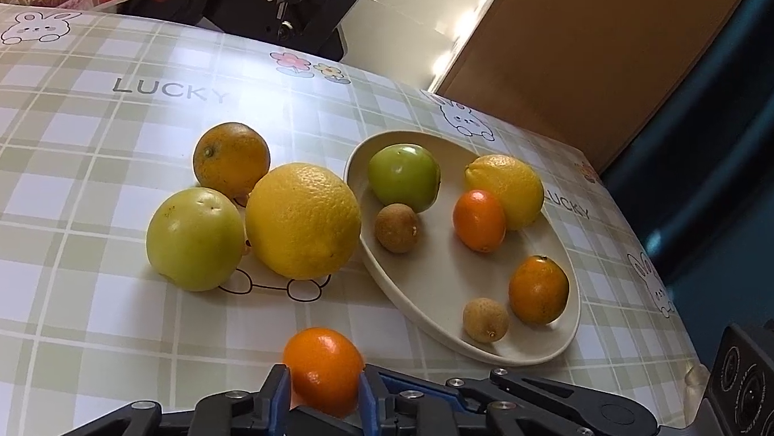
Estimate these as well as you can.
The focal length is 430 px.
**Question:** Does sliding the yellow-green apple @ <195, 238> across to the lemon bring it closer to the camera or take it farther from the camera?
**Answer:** farther

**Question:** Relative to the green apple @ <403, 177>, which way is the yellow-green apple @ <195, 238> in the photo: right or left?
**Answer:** left

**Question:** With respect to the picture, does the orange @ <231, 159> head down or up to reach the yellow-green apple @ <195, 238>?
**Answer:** down

